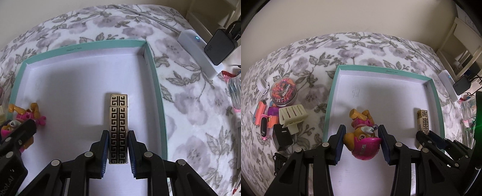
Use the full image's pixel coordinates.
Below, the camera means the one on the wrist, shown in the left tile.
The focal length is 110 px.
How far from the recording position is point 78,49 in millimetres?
155

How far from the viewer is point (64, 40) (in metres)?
0.195

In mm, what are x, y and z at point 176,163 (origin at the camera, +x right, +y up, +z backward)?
(42, -47, -63)

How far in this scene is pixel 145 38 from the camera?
193mm

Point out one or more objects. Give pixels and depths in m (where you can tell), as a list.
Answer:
- black charger (221, 46)
- toy dog (25, 116): 0.100 m
- white hub (199, 53): 0.161 m

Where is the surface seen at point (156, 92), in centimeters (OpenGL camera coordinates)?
(4.4, 0.7, -12.8)

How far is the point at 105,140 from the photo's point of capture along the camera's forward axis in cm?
9.5

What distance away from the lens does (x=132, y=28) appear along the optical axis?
0.205m

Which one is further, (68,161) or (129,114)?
(129,114)

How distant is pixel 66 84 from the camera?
0.503ft

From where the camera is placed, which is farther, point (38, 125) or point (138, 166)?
point (38, 125)

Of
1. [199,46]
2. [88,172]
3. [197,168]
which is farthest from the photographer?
[199,46]

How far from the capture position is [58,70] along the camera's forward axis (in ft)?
0.534

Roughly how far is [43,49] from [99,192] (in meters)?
0.295

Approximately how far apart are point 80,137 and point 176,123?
129 millimetres

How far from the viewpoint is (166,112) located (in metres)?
0.141

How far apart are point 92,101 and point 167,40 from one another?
191 millimetres
